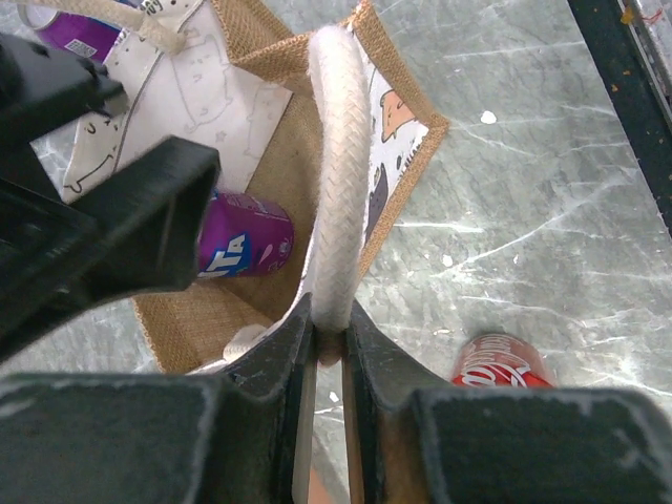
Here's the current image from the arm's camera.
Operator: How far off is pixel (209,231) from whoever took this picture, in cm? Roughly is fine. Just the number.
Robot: 25
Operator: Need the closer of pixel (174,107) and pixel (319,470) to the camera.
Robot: pixel (174,107)
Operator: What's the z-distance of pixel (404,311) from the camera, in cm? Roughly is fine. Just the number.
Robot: 31
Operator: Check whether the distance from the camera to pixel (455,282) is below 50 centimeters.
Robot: yes
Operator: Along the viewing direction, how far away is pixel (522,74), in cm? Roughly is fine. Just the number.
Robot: 29
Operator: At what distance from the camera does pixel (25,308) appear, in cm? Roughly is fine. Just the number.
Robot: 10
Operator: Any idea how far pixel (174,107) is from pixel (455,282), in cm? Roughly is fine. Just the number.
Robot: 23
